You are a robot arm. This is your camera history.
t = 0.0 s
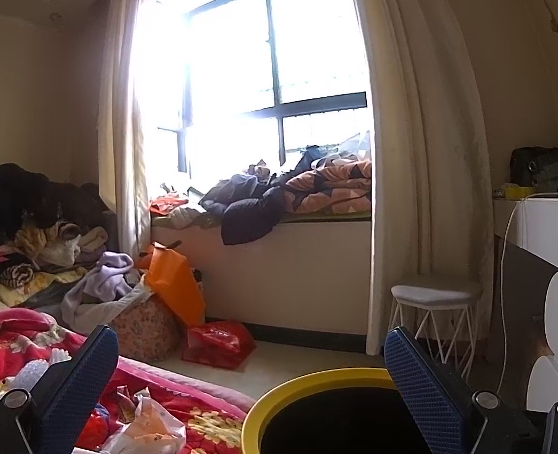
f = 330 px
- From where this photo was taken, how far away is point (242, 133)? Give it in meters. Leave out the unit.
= 2.39
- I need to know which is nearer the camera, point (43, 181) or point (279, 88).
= point (43, 181)
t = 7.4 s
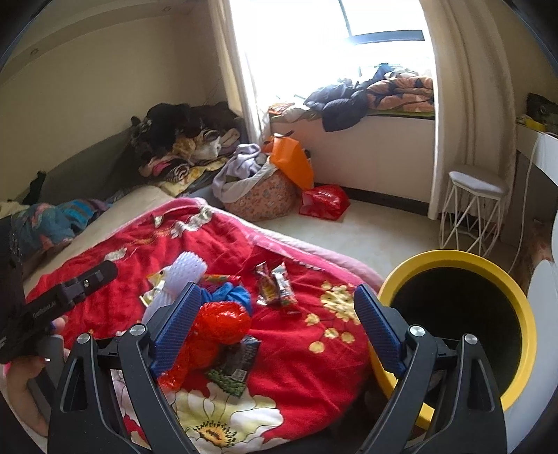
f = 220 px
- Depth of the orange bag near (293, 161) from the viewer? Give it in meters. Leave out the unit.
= 1.43
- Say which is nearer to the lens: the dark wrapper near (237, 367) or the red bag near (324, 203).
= dark wrapper
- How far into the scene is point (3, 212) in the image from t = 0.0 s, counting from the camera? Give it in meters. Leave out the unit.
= 1.30
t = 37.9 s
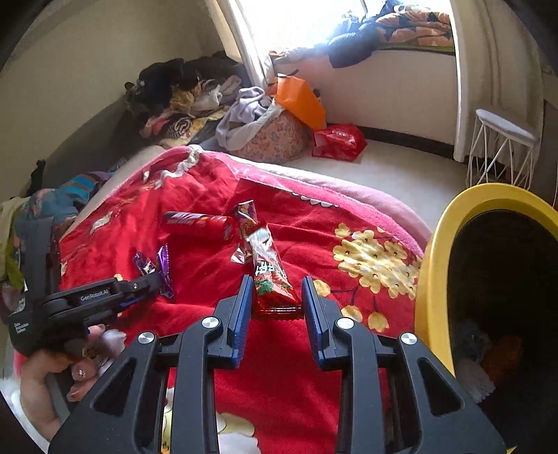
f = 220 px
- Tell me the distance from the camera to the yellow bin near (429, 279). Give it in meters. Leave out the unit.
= 0.10
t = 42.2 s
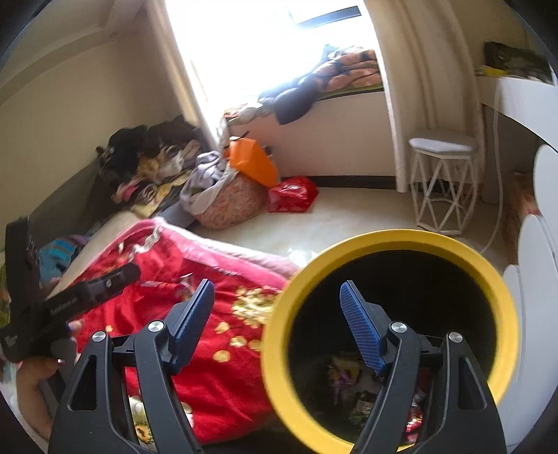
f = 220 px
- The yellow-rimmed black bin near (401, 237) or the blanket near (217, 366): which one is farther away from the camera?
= yellow-rimmed black bin
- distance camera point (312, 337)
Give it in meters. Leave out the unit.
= 0.23
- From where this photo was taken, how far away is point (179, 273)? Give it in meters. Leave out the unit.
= 0.34
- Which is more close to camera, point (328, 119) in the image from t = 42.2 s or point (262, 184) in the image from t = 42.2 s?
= point (328, 119) in the image from t = 42.2 s
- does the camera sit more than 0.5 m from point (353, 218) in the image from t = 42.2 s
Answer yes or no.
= Yes.
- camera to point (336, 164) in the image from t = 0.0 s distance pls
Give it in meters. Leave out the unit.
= 1.50
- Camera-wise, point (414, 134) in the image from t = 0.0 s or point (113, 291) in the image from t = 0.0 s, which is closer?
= point (414, 134) in the image from t = 0.0 s
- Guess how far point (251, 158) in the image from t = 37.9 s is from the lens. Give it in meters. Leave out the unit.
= 1.35
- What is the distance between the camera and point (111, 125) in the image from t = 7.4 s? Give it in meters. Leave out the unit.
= 1.52
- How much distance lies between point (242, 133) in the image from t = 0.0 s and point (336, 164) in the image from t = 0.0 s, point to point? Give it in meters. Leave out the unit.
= 1.12
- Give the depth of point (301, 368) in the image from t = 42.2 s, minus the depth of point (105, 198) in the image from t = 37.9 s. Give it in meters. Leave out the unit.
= -0.37
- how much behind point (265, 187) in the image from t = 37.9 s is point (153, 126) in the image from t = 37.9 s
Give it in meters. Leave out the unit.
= 1.03
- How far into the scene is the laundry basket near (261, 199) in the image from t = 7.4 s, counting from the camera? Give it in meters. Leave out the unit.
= 1.46
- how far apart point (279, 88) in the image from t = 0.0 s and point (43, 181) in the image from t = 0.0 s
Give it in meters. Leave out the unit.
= 1.72
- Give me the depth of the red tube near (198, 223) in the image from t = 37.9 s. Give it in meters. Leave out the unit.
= 0.22
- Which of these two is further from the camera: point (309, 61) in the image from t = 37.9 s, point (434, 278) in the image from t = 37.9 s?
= point (309, 61) in the image from t = 37.9 s
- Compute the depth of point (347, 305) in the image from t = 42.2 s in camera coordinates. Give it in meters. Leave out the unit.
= 0.10
